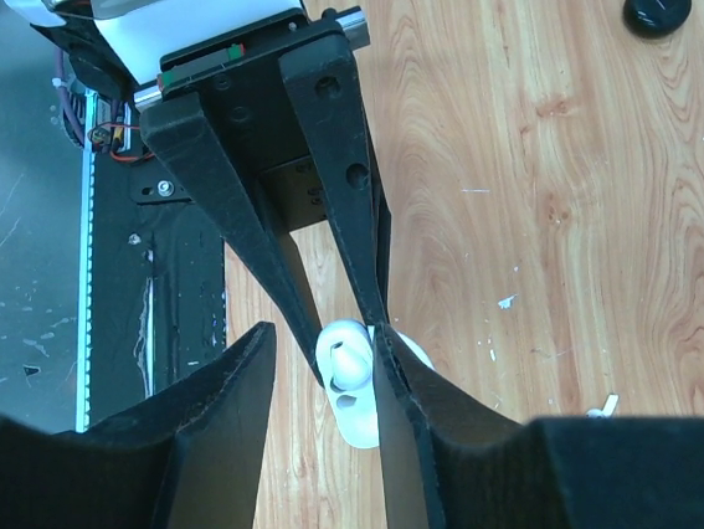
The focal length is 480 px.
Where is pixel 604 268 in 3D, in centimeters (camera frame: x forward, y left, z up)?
(37.8, -19.7, -0.3)

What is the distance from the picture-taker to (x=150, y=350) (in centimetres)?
39.4

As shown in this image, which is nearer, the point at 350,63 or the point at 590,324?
the point at 350,63

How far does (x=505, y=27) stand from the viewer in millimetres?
420

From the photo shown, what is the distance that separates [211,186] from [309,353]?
7.2 cm

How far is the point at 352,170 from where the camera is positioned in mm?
168

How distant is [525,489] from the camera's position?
3.7cm

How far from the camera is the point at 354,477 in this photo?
366mm

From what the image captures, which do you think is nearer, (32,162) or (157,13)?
(157,13)

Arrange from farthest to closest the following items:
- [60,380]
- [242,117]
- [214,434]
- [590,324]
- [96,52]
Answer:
[60,380]
[590,324]
[96,52]
[242,117]
[214,434]

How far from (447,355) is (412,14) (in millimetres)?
298

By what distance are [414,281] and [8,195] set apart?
1.218ft

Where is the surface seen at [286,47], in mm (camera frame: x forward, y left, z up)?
(145, 20, 65)

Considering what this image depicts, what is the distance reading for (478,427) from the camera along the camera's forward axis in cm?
7.2

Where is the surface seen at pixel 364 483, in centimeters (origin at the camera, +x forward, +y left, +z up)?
(36.5, -0.9, -16.7)

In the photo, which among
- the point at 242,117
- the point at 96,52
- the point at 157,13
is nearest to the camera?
the point at 157,13

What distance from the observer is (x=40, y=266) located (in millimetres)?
415

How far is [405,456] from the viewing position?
2.97 inches

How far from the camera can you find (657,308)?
0.369 metres

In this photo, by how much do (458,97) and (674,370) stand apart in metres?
0.273

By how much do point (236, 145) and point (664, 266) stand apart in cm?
35.0

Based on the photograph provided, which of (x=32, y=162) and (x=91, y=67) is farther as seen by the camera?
(x=32, y=162)

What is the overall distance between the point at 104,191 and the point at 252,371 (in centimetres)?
37.9
